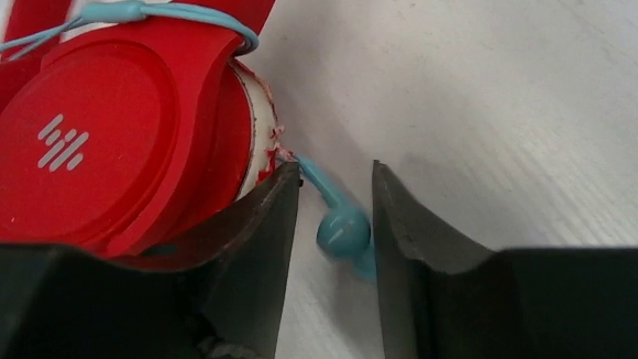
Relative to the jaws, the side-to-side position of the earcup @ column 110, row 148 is 0.059 m left.
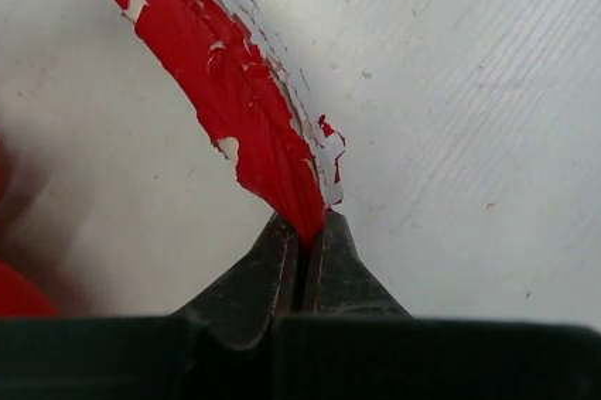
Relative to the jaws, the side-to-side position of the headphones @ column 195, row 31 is 0.022 m left.
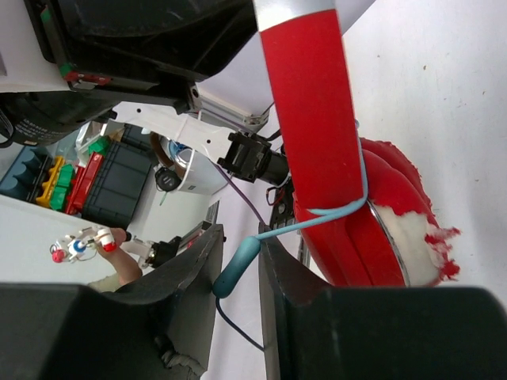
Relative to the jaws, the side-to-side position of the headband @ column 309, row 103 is 0.024 m right.
